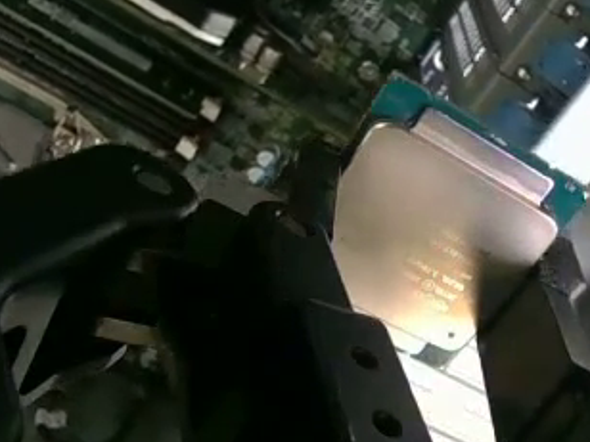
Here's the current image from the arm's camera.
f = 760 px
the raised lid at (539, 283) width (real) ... Not visible.
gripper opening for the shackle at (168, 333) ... Can't see any shackle.
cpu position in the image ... (437, 240)
